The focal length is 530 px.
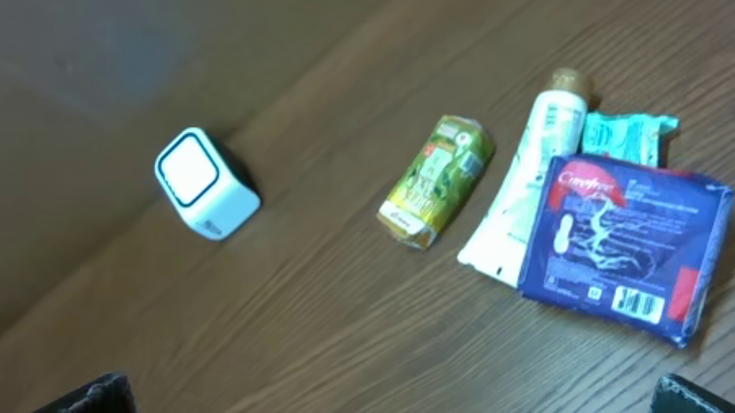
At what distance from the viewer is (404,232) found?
1.745 feet

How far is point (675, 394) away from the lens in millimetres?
84

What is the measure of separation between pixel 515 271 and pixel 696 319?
14.6 cm

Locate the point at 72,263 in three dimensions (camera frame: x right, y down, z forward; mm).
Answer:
(-489, 95, 895)

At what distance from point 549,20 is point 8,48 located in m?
0.612

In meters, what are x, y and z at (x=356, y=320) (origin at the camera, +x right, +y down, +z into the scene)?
(-0.011, 0.121, 0.563)

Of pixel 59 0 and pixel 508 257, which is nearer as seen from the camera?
pixel 508 257

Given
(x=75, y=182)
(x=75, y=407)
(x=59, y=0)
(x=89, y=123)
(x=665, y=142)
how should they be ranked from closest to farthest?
(x=75, y=407) < (x=665, y=142) < (x=59, y=0) < (x=89, y=123) < (x=75, y=182)

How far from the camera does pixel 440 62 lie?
639 mm

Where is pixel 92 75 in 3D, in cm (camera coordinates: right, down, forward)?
(-34.4, -16.4, 67.6)

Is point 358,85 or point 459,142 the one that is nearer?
point 459,142

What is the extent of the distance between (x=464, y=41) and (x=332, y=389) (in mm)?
424

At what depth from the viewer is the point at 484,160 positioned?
54.2 centimetres

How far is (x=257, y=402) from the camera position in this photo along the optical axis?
0.591m

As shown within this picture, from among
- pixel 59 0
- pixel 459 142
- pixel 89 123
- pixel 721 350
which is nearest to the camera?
pixel 721 350

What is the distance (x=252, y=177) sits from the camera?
0.742m

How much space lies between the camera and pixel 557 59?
21.81 inches

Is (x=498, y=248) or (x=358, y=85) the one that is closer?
(x=498, y=248)

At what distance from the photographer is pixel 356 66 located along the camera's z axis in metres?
0.716

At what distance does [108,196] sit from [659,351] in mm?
760

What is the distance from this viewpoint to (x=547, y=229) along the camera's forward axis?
41.2 cm

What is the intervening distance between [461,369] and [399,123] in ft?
0.977

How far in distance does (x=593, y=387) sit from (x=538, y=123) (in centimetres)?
23.8
